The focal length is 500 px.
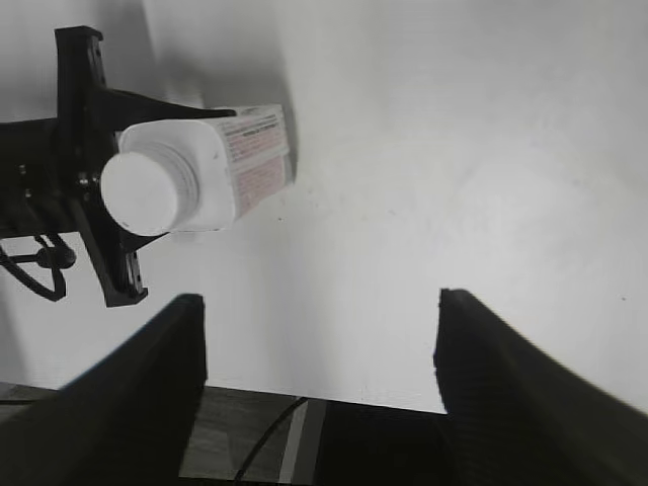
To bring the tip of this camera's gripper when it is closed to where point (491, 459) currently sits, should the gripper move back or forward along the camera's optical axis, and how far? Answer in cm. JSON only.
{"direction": "back", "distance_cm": 3.3}

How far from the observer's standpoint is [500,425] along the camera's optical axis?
8.4cm

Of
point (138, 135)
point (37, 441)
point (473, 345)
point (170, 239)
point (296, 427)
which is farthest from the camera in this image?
point (296, 427)

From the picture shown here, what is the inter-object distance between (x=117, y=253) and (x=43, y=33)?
0.566 feet

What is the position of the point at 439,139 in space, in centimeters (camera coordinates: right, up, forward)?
(6.5, 4.9, 28.6)

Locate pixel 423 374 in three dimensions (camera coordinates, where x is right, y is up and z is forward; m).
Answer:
(0.067, -0.102, 0.341)

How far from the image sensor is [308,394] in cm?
37.9

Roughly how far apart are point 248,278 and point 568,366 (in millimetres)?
218

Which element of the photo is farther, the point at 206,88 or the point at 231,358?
the point at 231,358

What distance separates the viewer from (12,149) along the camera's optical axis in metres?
0.261

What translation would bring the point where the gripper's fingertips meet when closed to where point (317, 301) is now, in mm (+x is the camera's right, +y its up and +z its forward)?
(-5, -28, 228)

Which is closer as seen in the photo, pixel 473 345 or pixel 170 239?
pixel 473 345

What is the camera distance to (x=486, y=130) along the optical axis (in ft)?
0.909

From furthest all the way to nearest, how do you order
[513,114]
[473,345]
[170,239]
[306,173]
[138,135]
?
1. [170,239]
2. [306,173]
3. [513,114]
4. [138,135]
5. [473,345]

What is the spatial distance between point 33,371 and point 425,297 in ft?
1.281

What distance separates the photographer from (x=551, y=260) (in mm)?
290

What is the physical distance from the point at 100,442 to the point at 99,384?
0.014m

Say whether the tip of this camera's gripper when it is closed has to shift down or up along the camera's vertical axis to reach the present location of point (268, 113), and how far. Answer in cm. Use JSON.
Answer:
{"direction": "up", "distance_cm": 8.7}

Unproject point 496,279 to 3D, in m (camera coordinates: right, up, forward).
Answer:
(0.104, -0.034, 0.303)

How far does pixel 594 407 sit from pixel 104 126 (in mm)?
272

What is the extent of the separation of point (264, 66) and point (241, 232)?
114 millimetres

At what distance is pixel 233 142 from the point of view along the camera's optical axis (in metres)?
0.238

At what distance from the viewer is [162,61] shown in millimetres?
326

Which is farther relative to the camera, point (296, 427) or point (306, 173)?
point (296, 427)

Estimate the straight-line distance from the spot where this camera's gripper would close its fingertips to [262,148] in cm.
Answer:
15.9

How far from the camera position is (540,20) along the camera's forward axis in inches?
9.93

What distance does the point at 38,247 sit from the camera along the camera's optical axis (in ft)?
1.367
